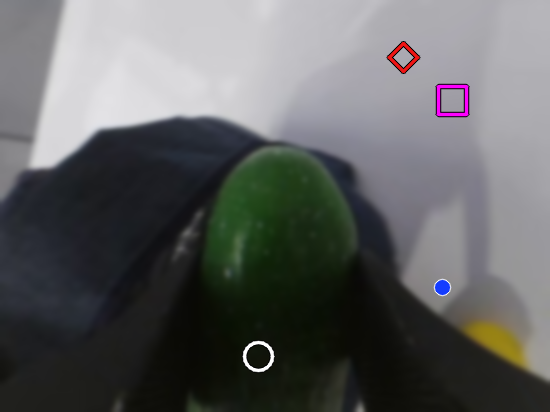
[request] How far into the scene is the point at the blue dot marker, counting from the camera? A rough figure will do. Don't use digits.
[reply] Twenty-nine centimetres
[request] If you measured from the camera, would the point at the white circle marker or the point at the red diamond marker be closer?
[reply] The point at the white circle marker
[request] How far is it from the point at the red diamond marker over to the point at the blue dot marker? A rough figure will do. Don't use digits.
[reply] Seventeen centimetres
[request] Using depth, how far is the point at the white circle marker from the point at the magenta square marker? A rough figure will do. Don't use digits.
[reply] Twenty-five centimetres
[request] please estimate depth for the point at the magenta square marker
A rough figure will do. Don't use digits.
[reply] Twenty-nine centimetres
